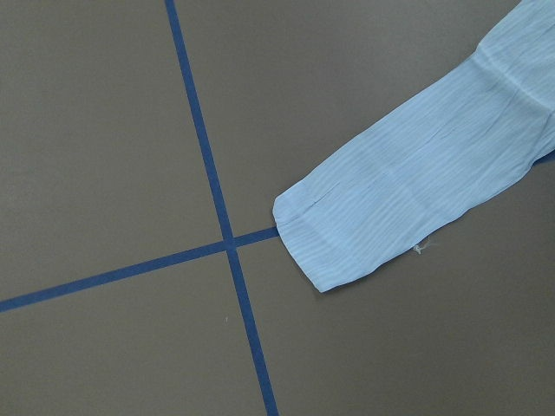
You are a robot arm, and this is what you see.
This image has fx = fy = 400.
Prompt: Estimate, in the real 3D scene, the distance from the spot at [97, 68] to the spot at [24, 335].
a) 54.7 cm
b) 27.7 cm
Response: b)

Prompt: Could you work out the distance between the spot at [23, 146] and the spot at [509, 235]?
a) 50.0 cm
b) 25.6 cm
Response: a)

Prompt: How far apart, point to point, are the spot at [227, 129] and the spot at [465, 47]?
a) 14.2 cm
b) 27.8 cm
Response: b)

